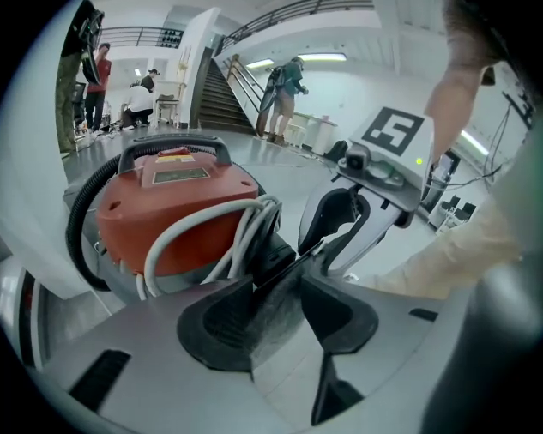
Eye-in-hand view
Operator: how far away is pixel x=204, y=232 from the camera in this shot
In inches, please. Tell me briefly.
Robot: It's about 3.8 in away.
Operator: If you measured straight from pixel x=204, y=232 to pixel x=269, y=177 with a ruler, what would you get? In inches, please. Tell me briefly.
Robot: Close to 22.7 in.
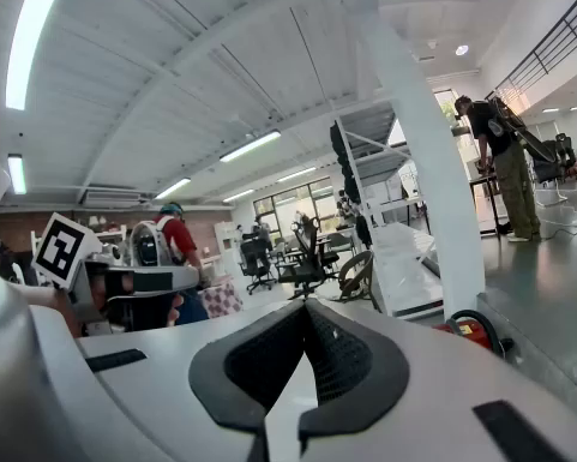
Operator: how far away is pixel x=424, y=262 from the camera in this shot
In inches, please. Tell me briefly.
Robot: It's about 71.2 in away.
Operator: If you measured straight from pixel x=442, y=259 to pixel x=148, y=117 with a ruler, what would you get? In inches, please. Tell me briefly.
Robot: Close to 136.5 in.
